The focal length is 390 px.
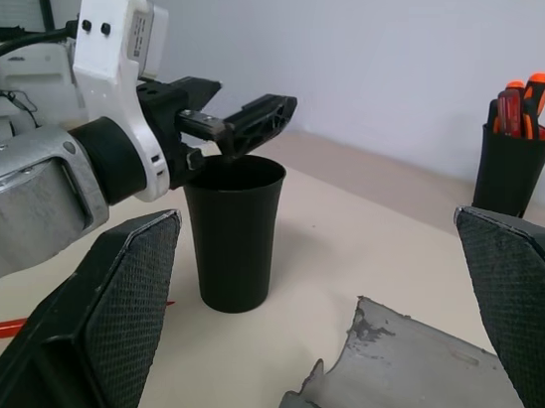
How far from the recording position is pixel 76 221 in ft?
0.624

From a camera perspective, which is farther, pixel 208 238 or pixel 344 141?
pixel 344 141

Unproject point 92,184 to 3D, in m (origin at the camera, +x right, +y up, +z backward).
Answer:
(-0.087, 0.010, -0.191)

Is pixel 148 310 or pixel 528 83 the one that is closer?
pixel 148 310

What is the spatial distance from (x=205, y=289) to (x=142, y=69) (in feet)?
0.599

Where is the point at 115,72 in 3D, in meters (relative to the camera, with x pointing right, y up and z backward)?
(-0.077, 0.065, -0.192)

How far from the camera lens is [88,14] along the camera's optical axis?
0.643 feet

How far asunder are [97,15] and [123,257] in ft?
0.560

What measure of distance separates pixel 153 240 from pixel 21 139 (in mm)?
143

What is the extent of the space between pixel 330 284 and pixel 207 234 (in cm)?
13.5

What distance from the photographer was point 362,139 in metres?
0.724

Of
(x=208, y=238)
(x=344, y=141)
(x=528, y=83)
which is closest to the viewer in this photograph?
(x=208, y=238)

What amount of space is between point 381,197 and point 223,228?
32.7 cm

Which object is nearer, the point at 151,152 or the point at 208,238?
the point at 151,152

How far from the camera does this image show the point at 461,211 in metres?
0.098

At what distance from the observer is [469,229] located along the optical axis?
3.68 inches

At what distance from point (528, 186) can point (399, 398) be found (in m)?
0.351

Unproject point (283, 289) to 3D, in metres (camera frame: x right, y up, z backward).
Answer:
(0.010, -0.076, -0.352)

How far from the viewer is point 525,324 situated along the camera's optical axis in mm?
72

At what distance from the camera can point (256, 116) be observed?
0.251 metres

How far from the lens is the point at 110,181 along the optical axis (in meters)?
0.203

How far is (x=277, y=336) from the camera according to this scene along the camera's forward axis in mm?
299

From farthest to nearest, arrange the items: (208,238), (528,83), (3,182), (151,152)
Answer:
1. (528,83)
2. (208,238)
3. (151,152)
4. (3,182)
